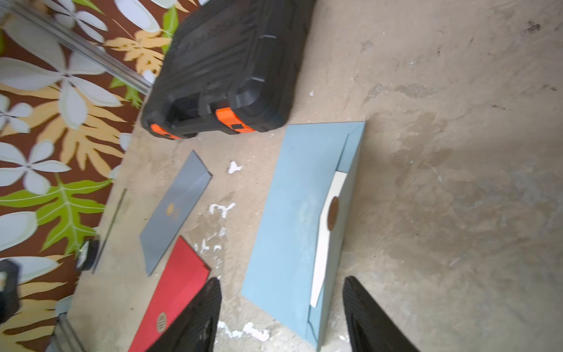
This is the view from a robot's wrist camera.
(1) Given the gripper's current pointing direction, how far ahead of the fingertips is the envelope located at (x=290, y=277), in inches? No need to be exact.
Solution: 3
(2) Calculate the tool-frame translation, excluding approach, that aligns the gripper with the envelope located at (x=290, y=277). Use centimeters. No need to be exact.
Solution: right 1, then down 11
